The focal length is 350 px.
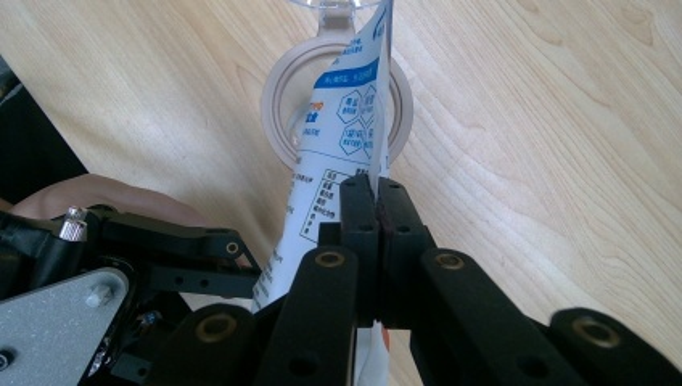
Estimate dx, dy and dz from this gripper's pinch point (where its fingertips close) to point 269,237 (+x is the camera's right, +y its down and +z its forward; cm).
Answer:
(-6.3, 2.8, 15.7)

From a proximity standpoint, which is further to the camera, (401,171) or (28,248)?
(401,171)

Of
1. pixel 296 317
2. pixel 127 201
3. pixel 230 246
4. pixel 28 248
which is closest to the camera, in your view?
pixel 296 317

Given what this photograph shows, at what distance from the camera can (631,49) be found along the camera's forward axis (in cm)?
28.5

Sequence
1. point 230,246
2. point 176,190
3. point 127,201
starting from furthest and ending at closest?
point 176,190 → point 127,201 → point 230,246

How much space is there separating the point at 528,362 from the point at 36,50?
36.4 centimetres

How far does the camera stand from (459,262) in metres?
0.074

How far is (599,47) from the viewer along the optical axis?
28.4 cm

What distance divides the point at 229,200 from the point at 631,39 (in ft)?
1.150

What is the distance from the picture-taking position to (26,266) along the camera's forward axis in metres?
0.104

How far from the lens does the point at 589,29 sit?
0.284 meters

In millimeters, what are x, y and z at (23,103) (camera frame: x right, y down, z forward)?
(-275, -77, 302)

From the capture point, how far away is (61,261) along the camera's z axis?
0.314 feet

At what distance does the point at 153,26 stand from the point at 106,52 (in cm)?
4.1

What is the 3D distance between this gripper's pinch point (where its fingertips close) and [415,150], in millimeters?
175

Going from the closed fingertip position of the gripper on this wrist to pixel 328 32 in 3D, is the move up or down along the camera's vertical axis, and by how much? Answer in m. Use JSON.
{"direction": "up", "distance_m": 0.090}

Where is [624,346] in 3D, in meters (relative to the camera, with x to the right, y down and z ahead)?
(0.044, 0.024, 0.053)

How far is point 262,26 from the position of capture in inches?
10.74

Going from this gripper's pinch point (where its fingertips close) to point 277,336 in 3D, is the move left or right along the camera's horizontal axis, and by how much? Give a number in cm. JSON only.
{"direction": "left", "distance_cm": 1.8}

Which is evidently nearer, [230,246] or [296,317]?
[296,317]

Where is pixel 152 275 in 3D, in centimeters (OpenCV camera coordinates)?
(-6.7, 3.0, 12.4)

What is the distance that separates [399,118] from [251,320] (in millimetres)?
146

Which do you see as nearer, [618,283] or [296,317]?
[296,317]

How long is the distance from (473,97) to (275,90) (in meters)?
0.173

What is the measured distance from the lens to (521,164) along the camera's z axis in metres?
0.279

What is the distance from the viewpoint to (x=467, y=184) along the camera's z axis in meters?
0.276
